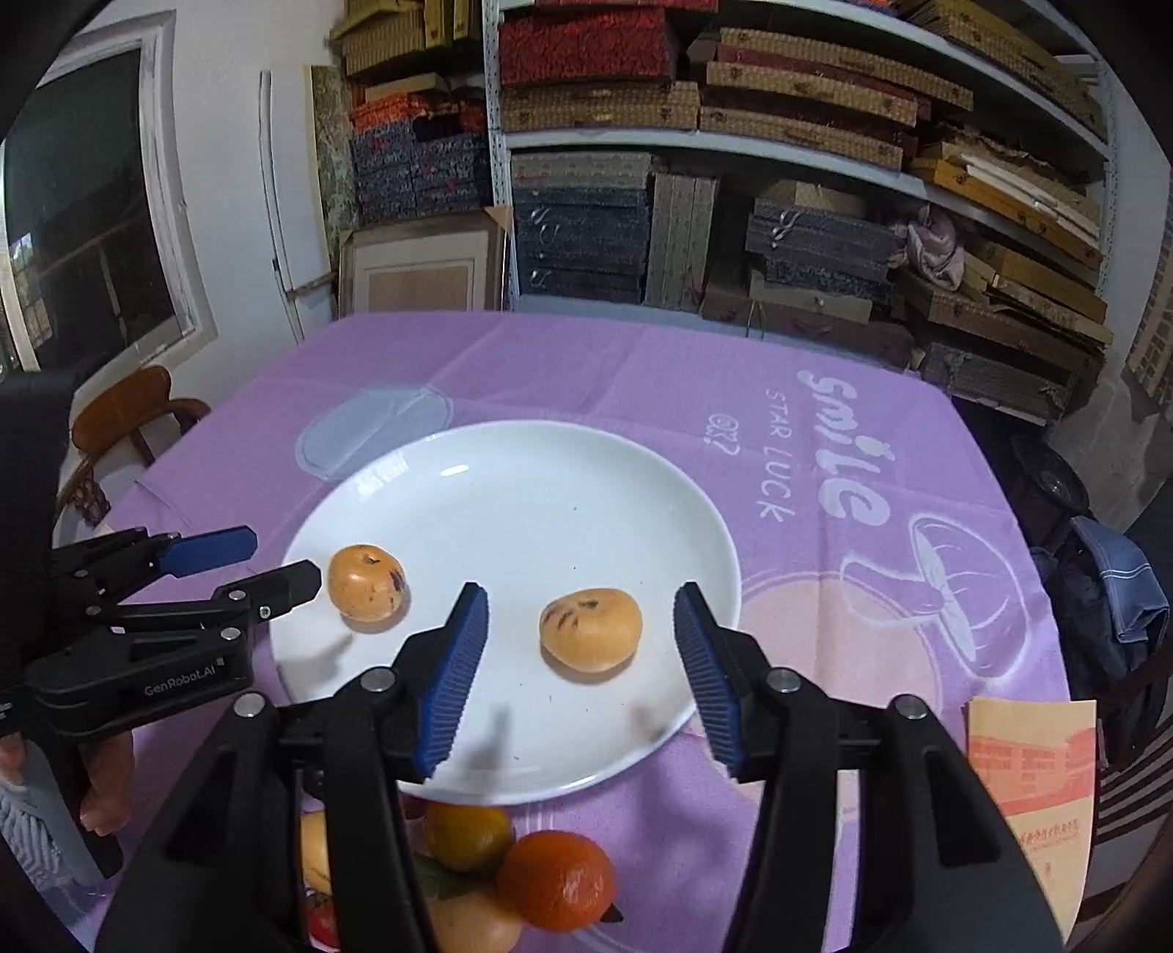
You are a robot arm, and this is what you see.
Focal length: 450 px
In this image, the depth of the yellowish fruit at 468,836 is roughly 12.8 centimeters.
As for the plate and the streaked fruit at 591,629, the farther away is the plate.
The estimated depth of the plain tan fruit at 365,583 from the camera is 21.0 centimeters.
